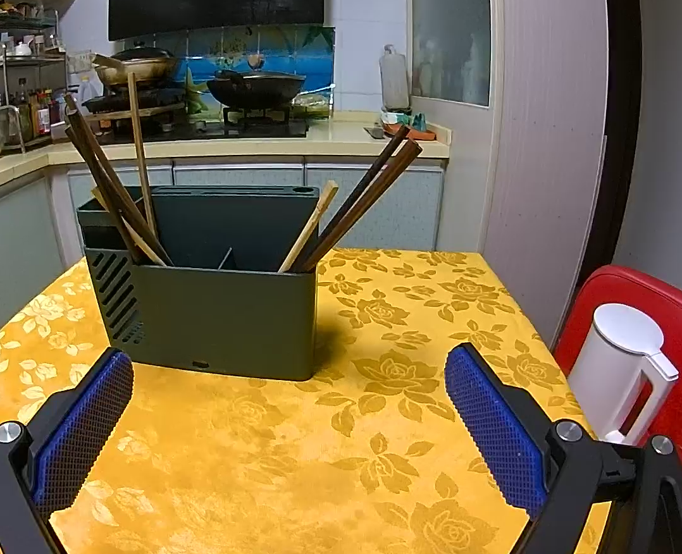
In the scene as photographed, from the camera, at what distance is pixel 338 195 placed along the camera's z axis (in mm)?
1036

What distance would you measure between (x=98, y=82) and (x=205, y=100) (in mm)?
496

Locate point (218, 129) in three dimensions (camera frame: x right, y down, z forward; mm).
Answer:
(-373, -455, 1104)

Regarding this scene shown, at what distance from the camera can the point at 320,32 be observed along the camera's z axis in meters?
1.293

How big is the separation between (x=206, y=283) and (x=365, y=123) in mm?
1258

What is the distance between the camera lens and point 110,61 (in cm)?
88.1

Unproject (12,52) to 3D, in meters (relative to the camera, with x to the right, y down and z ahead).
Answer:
(-1.137, -0.780, 0.827)

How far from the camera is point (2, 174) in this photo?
2.307 ft

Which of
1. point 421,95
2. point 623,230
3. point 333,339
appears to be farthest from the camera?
point 623,230

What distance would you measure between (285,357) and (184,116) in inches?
51.73

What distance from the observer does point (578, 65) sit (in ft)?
2.123

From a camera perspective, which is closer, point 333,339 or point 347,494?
point 347,494

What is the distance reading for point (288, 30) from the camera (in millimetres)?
1277

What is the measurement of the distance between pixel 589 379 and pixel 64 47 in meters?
1.978

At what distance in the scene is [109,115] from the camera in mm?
961

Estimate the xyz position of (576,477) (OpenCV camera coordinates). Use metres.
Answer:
(0.048, 0.041, 0.060)

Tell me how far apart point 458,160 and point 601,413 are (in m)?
0.682

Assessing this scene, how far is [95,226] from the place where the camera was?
0.922 feet

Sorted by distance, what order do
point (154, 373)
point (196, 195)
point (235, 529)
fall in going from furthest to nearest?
point (154, 373)
point (196, 195)
point (235, 529)

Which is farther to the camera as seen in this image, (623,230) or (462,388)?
(623,230)

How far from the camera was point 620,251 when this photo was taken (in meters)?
1.812

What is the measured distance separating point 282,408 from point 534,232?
2.430ft

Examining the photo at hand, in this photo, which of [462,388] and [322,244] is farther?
[322,244]
